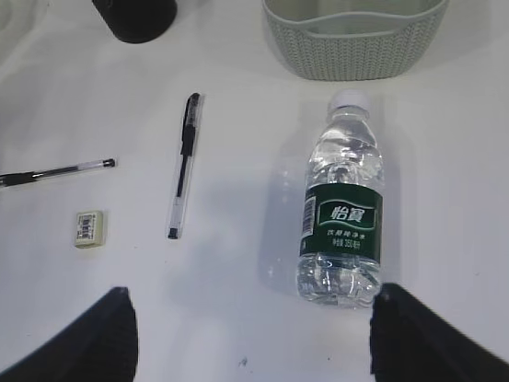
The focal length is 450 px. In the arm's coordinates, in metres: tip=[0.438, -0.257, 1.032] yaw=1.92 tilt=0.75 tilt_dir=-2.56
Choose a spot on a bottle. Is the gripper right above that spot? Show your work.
Bottle: pixel (344, 216)
Going straight down, the gripper lands at: (309, 325)
Gap right in the picture ≈ 0.032 m
Gap up in the picture ≈ 0.073 m
Picture right, in the arm's axes = (cos(yaw), sin(yaw)) = (cos(1.92), sin(1.92)) = (-0.342, 0.940)
Picture up, in the arm's axes = (-sin(yaw), cos(yaw)) = (-0.940, -0.342)
Move = gap right * picture right + gap up * picture up = 0.032 * (-0.342, 0.940) + 0.073 * (-0.940, -0.342) = (-0.080, 0.005) m
New position = tip + move = (0.438, -0.257) + (-0.080, 0.005) = (0.358, -0.252) m
Distance to move = sqrt((-0.080)^2 + 0.005^2) = 0.080 m
Lined up (within 0.02 m)? 0.080 >= 0.02, so no
